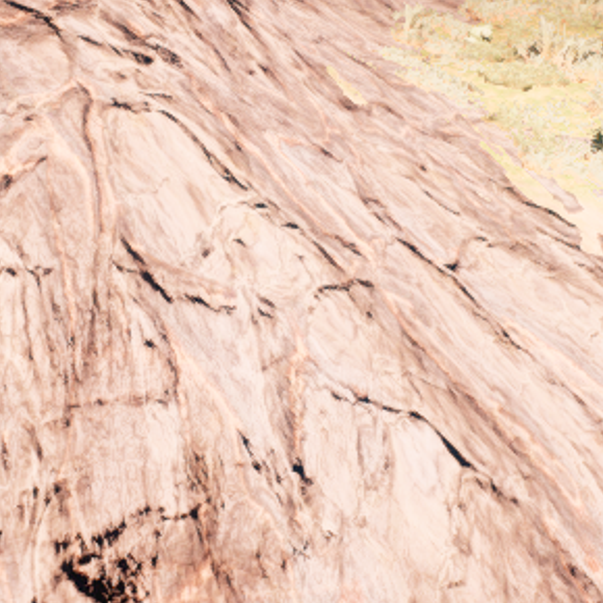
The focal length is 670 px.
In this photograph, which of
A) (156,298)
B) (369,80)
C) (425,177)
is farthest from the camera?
(369,80)

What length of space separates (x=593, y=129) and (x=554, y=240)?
1.53 m

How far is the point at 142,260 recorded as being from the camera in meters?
2.25

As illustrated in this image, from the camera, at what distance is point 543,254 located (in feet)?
12.0

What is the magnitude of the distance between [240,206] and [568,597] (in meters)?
1.68

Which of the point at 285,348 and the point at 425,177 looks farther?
the point at 425,177

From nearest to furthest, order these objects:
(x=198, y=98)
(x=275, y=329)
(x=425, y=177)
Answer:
(x=275, y=329) → (x=198, y=98) → (x=425, y=177)

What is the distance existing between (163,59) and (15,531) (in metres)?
1.97

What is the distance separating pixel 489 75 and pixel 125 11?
361cm

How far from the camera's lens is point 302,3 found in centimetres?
598

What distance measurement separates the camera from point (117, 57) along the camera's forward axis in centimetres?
271

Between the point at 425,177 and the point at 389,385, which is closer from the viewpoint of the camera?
the point at 389,385

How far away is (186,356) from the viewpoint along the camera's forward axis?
221 cm

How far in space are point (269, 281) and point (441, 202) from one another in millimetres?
1530

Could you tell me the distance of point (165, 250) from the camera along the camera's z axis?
2309 mm

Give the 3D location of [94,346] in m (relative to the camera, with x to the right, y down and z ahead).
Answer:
(-0.66, 0.13, 2.12)

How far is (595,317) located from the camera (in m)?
3.43

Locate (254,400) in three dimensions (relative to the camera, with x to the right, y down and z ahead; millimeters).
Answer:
(-161, 300, 2255)

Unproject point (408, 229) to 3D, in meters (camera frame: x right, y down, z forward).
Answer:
(0.50, -0.36, 3.22)

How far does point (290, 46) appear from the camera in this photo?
416cm

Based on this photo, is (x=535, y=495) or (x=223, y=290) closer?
(x=223, y=290)

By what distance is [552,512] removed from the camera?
2.58 meters

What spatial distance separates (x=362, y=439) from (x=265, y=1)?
3.38m
